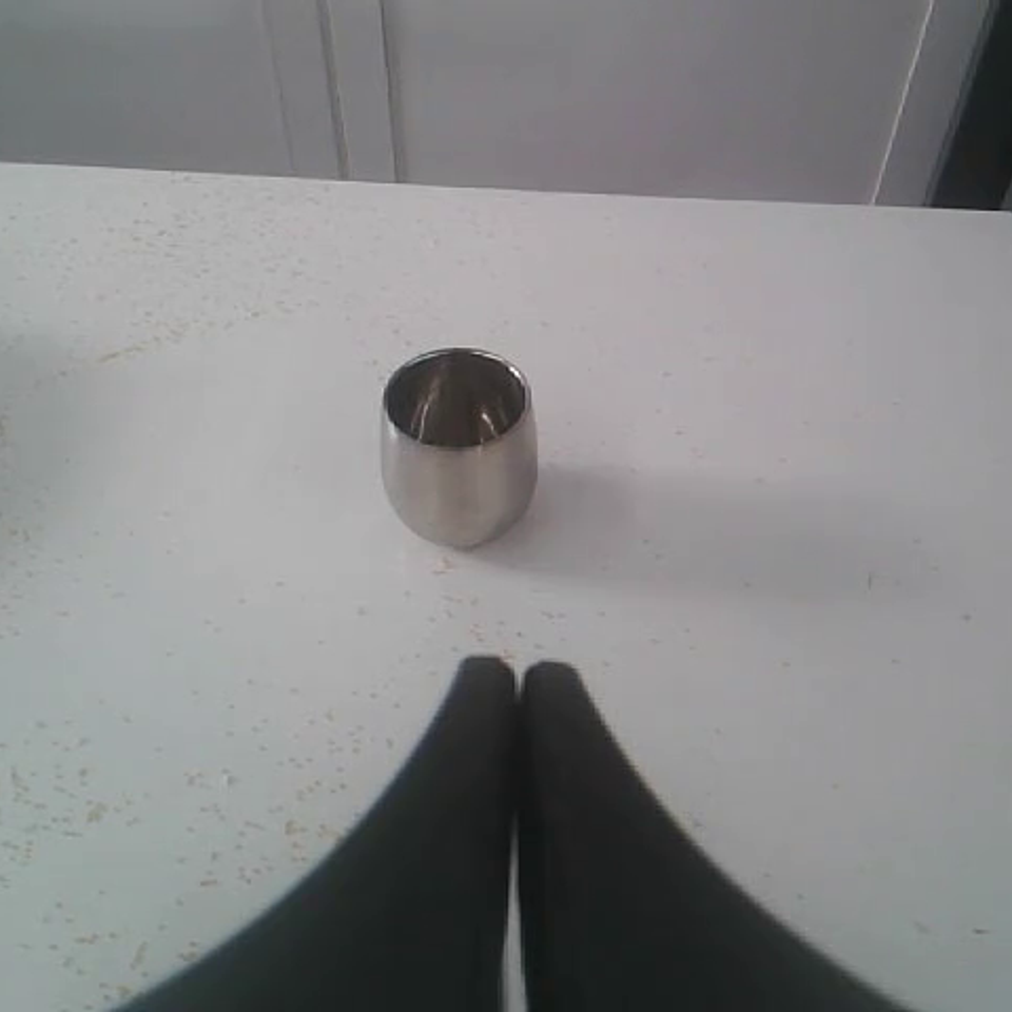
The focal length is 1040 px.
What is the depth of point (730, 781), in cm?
41.9
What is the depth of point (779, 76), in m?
1.106
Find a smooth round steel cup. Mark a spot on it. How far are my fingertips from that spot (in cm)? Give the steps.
Where the fingertips would meet: pixel (513, 741), depth ≈ 12.0 cm
Smooth round steel cup: pixel (458, 416), depth ≈ 50.7 cm
Ahead = object depth - fingertip depth = 50.7 - 12.0 = 38.7 cm
Right of the fingertips ≈ -2.9 cm
Down from the fingertips ≈ -5.6 cm
Total distance = √(ahead² + right² + down²) = √(38.7² + (-2.9)² + (-5.6)²) = 39.2 cm
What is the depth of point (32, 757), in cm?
43.2
